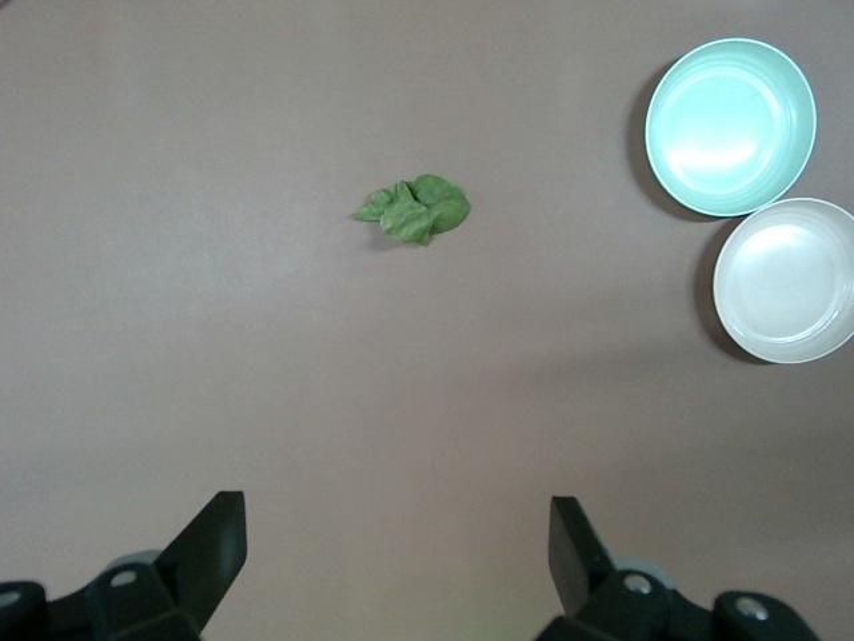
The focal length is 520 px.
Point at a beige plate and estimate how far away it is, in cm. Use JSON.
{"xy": [786, 279], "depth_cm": 63.0}
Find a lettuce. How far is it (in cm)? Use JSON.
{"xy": [416, 208], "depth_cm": 58.8}
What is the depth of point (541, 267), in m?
0.63
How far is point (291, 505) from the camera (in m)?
0.67
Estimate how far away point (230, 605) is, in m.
0.68
